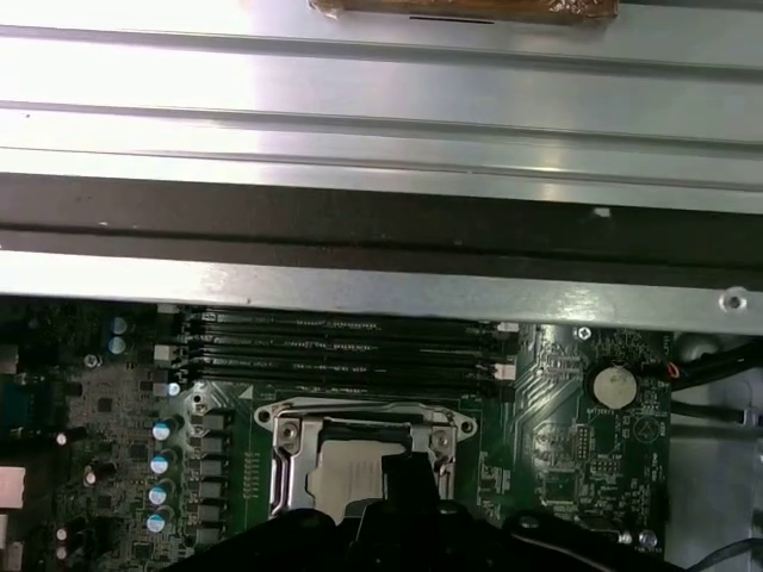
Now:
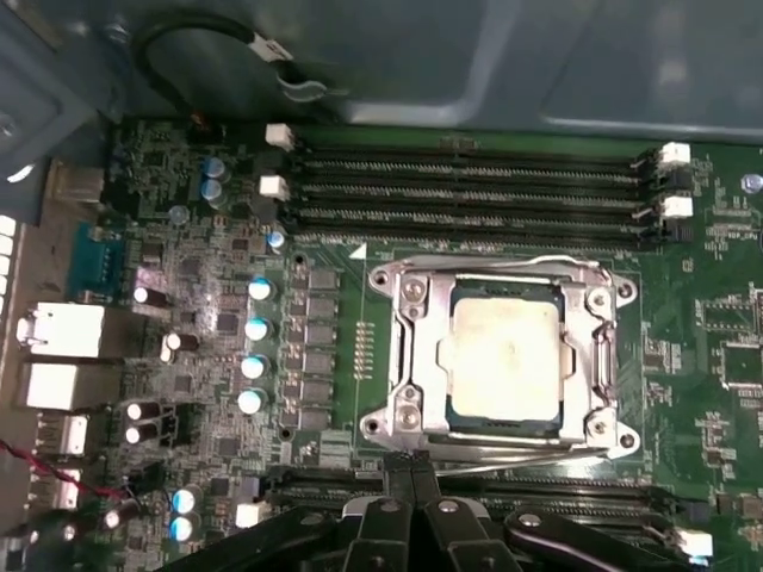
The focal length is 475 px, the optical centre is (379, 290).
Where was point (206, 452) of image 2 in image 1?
[126, 556]
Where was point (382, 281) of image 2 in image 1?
[265, 419]
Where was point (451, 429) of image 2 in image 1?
hidden
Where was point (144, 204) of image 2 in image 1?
[64, 349]
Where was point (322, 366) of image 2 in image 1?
[214, 492]
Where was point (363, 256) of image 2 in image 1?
[250, 397]
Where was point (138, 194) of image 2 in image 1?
[58, 342]
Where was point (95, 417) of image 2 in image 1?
[29, 541]
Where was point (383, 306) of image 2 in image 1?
[266, 440]
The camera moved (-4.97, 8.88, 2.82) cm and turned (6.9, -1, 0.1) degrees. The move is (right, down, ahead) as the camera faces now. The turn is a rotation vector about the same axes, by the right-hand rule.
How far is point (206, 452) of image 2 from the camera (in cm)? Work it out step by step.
Match in image 1: (126, 556)
Lens distortion: small
Corrected for the turn = (126, 556) rotated by (-6.9, 1, -0.1) degrees = (117, 634)
Disparity in y = 634 − 452 = 182 px
Pixels from centre = 634 − 290 = 344 px
Depth = (focal length × move down − pixels from centre × move ahead) / disparity = (475 × 8.88 − 344 × 2.82) / 182 = (4218 − 970.08) / 182 = 3247.92 / 182 = 17.8 cm
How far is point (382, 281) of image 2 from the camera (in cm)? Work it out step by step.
Match in image 1: (265, 419)
Lens distortion: small
Corrected for the turn = (265, 419) rotated by (-6.9, 1, -0.1) degrees = (269, 482)
Disparity in y = 482 − 281 = 201 px
Pixels from centre = 482 − 290 = 192 px
Depth = (focal length × move down − pixels from centre × move ahead) / disparity = (475 × 8.88 − 192 × 2.82) / 201 = (4218 − 541.44) / 201 = 3676.56 / 201 = 18.3 cm
